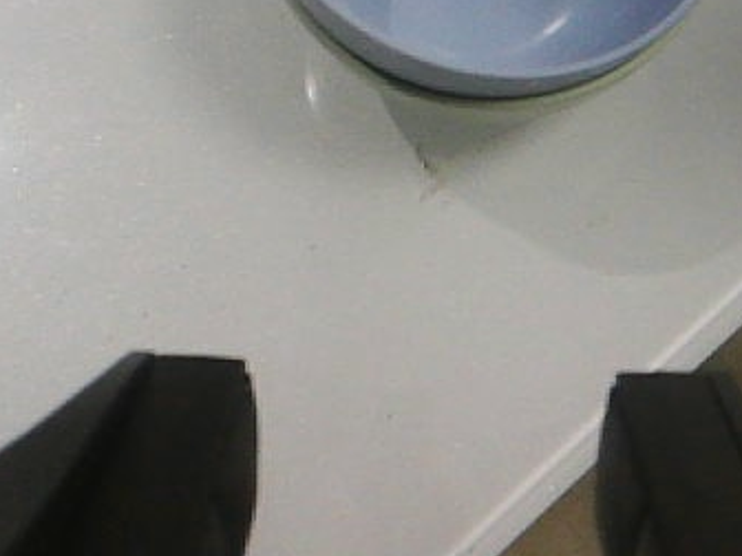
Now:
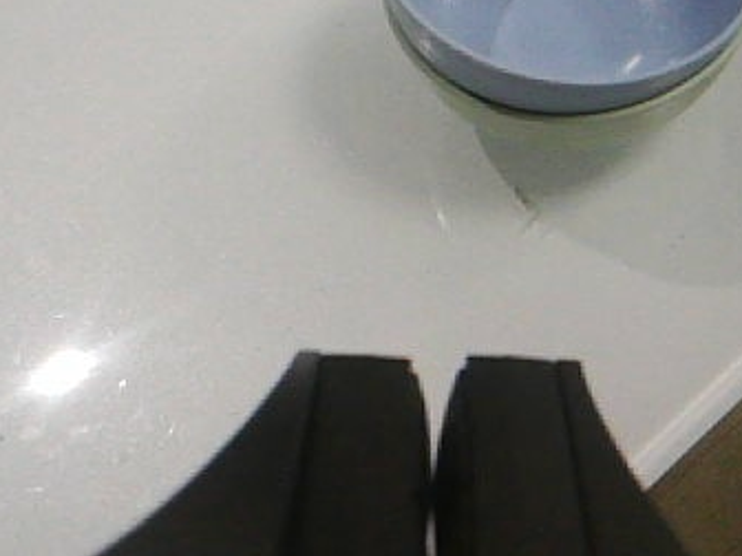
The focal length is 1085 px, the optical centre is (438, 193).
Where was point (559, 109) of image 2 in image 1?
[474, 91]
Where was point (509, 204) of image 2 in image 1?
[407, 167]
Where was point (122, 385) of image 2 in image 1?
out of view
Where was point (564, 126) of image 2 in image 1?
[478, 109]
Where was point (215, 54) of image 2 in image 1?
out of view
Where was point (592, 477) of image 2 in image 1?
on the gripper
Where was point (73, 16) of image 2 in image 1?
out of view
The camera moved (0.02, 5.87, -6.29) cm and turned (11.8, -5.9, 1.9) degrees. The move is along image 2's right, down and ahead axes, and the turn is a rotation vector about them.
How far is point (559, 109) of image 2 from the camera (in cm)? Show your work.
In image 1: (474, 91)
Lens distortion: small
Without the rotation = (474, 91) rotated by (-11.8, 5.9, -1.9) degrees = (587, 312)
Shift in y = 312 - 109 = 203 px
Pixels from centre = 312 - 193 = 119 px
Depth = (focal length × move down - pixels from centre × move ahead) / shift = (1085 × 5.87 - 119 × (-6.29)) / 203 = (6368.95 - (-748.51)) / 203 = 7117.46 / 203 = 35.1 cm
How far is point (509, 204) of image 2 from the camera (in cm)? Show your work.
In image 1: (407, 167)
Lens distortion: small
Without the rotation = (407, 167) rotated by (-11.8, 5.9, -1.9) degrees = (523, 392)
Shift in y = 392 - 204 = 188 px
Pixels from centre = 392 - 193 = 199 px
Depth = (focal length × move down - pixels from centre × move ahead) / shift = (1085 × 5.87 - 199 × (-6.29)) / 188 = (6368.95 - (-1251.71)) / 188 = 7620.66 / 188 = 40.5 cm
